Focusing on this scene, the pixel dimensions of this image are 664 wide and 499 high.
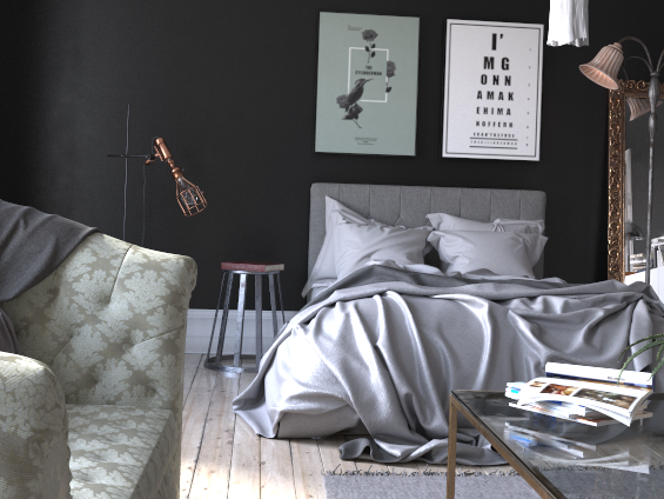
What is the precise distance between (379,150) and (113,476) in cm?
533

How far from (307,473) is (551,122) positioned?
437 cm

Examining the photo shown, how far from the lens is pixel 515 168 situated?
26.2 feet

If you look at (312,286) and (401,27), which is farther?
(401,27)

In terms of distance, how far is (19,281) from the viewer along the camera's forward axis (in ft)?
12.0

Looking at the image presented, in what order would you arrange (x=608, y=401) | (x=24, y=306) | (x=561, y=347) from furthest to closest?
(x=561, y=347) → (x=24, y=306) → (x=608, y=401)

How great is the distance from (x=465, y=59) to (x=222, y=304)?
8.57ft

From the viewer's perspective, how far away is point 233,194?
7842 millimetres

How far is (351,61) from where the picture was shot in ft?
25.6

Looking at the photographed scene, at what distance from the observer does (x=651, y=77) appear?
8.02 m

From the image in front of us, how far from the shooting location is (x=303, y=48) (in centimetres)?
783

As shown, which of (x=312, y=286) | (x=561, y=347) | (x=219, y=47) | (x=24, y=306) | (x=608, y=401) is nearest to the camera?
(x=608, y=401)

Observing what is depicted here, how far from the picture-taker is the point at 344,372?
5.04 metres

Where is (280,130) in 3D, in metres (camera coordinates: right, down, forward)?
(-0.39, -0.90, 7.84)

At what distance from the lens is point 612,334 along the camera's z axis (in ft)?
17.3

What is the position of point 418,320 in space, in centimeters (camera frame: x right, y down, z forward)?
(44, 36, 528)

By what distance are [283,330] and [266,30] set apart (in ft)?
9.34

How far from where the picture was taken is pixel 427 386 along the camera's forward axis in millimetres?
5011

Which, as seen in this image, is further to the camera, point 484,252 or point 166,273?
point 484,252

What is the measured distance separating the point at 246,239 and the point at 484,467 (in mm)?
3607

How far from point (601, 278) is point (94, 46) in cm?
423

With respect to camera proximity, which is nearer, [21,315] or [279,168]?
[21,315]

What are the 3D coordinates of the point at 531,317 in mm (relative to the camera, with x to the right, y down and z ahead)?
(1026, 346, 5321)
